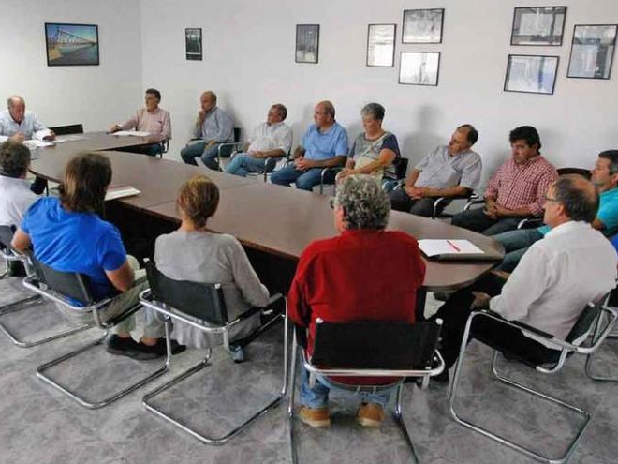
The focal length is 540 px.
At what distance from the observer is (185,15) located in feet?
22.9

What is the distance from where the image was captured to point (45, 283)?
8.32ft

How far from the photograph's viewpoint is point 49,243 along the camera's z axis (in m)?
2.47

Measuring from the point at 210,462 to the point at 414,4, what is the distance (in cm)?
443

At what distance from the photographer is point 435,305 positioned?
377 cm

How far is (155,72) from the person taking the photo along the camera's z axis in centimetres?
757

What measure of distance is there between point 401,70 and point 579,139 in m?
1.73

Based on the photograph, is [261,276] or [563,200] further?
[261,276]

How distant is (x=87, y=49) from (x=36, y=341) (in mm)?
5245

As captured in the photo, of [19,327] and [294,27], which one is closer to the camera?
[19,327]

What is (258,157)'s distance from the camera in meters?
5.74

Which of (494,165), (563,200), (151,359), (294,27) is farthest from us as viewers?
(294,27)

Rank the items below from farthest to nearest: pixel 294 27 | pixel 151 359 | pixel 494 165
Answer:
pixel 294 27 → pixel 494 165 → pixel 151 359

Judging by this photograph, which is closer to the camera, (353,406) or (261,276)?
(353,406)

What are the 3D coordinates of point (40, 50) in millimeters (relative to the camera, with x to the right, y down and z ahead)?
(-3318, -2247, 6594)

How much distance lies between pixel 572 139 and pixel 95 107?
230 inches

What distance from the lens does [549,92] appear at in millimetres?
4579

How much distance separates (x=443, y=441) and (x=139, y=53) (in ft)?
22.8

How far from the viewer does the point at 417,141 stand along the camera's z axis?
5373mm

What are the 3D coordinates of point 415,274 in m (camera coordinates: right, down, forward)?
(0.39, 0.15, 2.00)

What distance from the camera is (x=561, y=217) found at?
90.2 inches

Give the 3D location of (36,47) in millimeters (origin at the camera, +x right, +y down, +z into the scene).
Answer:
(-3352, -2266, 6545)

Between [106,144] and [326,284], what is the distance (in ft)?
13.1
